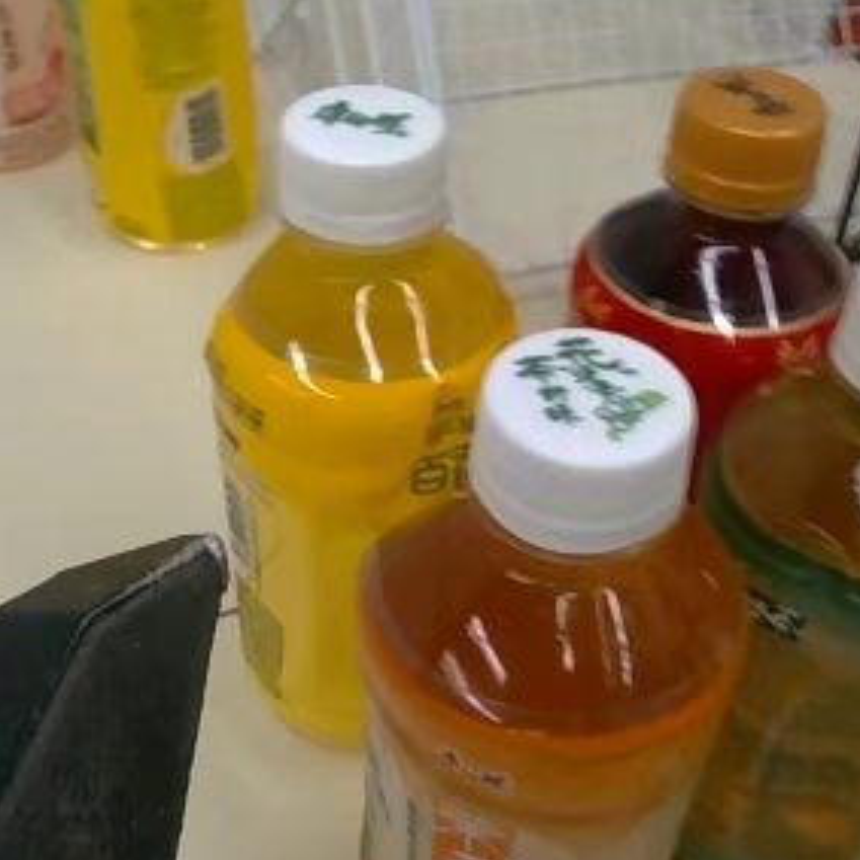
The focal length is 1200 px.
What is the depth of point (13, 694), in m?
0.069
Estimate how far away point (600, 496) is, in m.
0.160
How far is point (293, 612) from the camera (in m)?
0.259
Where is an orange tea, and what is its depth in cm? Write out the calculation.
Pixel: (545, 700)
Edges: (365, 680), (736, 684)
Span in pixels = √((736 - 365)² + (684 - 680)²) = 371 px
True span ≈ 5.7 cm
Distance = focal length · true span / span in pixels = 1200 · 5.7 / 371 = 18.4 cm
